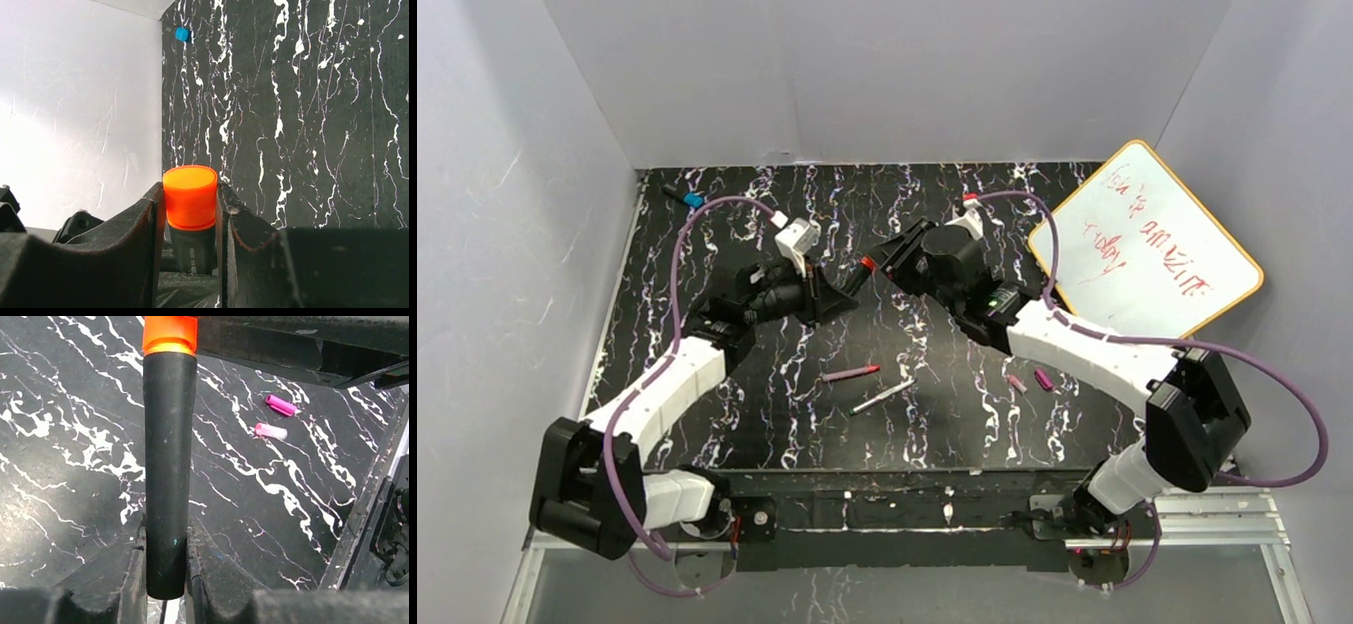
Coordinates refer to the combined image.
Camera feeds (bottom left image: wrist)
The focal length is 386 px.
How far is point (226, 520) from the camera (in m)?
0.389
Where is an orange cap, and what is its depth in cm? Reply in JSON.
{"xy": [170, 331], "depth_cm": 10.7}
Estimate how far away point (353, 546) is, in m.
0.465
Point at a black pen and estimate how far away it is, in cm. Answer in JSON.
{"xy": [169, 472], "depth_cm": 11.3}
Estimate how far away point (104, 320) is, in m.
0.403
